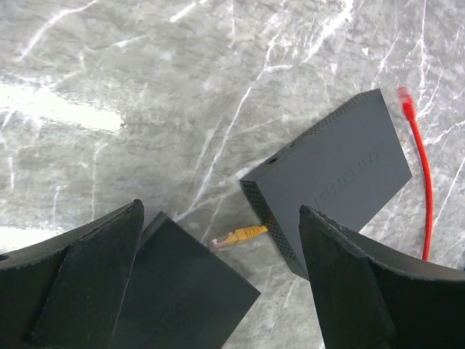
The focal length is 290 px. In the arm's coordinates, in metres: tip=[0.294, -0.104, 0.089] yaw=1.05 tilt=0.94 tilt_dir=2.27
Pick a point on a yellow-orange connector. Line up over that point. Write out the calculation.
Yellow-orange connector: at (243, 234)
Spot straight below the gripper: (181, 197)
Offset right in the picture ≈ 0.047 m
Offset up in the picture ≈ -0.030 m
Picture right, in the arm's axes = (cos(yaw), sin(yaw)) = (cos(1.05), sin(1.05)) = (0.498, 0.867)
Picture up, in the arm's axes = (-sin(yaw), cos(yaw)) = (-0.867, 0.498)
Move = offset right × picture right + offset up × picture up = 0.047 × (0.498, 0.867) + (-0.030) × (-0.867, 0.498) = (0.049, 0.026) m
Target = tip + move = (0.294, -0.104) + (0.049, 0.026) = (0.343, -0.078) m
Length of the move = √(0.049² + 0.026²) = 0.055 m
Lined up before the move (within 0.02 m)? 0.055 ≥ 0.02, so no
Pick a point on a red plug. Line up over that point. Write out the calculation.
Red plug: at (405, 98)
Spot straight below the gripper: (181, 197)
Offset right in the picture ≈ 0.249 m
Offset up in the picture ≈ 0.104 m
Picture right, in the arm's axes = (cos(yaw), sin(yaw)) = (cos(1.05), sin(1.05)) = (0.498, 0.867)
Picture up, in the arm's axes = (-sin(yaw), cos(yaw)) = (-0.867, 0.498)
Move = offset right × picture right + offset up × picture up = 0.249 × (0.498, 0.867) + 0.104 × (-0.867, 0.498) = (0.034, 0.268) m
Target = tip + move = (0.294, -0.104) + (0.034, 0.268) = (0.328, 0.164) m
Length of the move = √(0.034² + 0.268²) = 0.270 m
Lined up before the move (within 0.02 m)? 0.270 ≥ 0.02, so no
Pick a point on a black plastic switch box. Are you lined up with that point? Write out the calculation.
Black plastic switch box: at (344, 167)
Spot straight below the gripper: (181, 197)
Offset right in the picture ≈ 0.135 m
Offset up in the picture ≈ 0.026 m
Picture right, in the arm's axes = (cos(yaw), sin(yaw)) = (cos(1.05), sin(1.05)) = (0.498, 0.867)
Picture up, in the arm's axes = (-sin(yaw), cos(yaw)) = (-0.867, 0.498)
Move = offset right × picture right + offset up × picture up = 0.135 × (0.498, 0.867) + 0.026 × (-0.867, 0.498) = (0.045, 0.130) m
Target = tip + move = (0.294, -0.104) + (0.045, 0.130) = (0.339, 0.026) m
Length of the move = √(0.045² + 0.130²) = 0.138 m
Lined up (within 0.02 m)? 0.138 ≥ 0.02, so no
